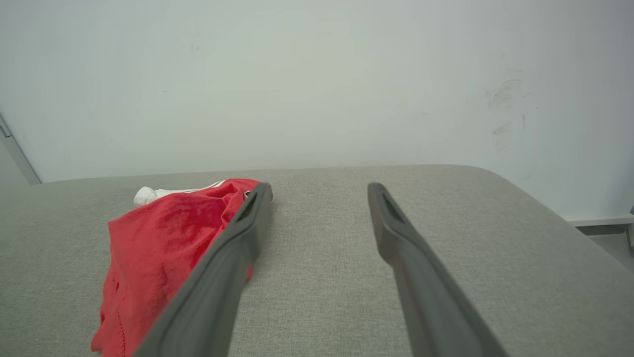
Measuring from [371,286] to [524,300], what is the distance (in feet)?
0.476

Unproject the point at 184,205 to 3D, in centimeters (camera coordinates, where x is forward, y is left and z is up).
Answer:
(22.5, 12.3, -2.6)

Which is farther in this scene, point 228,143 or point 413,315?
point 228,143

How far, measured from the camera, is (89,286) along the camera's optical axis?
0.252 meters

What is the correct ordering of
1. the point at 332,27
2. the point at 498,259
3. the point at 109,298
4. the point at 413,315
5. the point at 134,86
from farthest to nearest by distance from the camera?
the point at 134,86 > the point at 332,27 > the point at 498,259 > the point at 109,298 > the point at 413,315

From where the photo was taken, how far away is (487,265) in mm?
259

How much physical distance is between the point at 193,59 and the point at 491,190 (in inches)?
26.89

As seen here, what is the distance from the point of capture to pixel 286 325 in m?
0.211

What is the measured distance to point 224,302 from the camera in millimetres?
64

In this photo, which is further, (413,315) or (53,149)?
(53,149)

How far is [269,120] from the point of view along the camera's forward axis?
24.75 inches

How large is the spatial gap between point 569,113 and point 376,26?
548mm

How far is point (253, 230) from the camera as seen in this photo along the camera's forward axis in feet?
0.274

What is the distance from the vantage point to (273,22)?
21.05 inches

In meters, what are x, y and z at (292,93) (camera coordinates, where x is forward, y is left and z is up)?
(0.599, 0.057, 0.206)

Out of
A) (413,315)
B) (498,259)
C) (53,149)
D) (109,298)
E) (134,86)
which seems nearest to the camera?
(413,315)

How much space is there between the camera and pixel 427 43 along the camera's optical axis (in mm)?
541

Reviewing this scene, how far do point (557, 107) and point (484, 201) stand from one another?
47.0 centimetres

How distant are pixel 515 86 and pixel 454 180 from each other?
355mm

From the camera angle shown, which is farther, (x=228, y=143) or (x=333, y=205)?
(x=228, y=143)

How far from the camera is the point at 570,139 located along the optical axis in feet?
2.028

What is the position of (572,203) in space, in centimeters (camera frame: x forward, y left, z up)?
(69.8, -77.8, -7.8)

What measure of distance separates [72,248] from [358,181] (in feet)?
1.407
